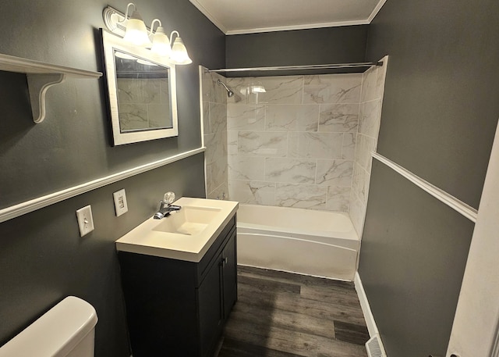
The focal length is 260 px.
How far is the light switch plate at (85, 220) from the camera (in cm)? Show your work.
Endpoints: (83, 207), (87, 234)
True size: about 12.7 cm
Size in the image = sqrt((87 - 83)^2 + (234 - 207)^2) = 27 px
Distance from the camera = focal length * true size / size in the image = 260 * 12.7 / 27 = 122.3 cm
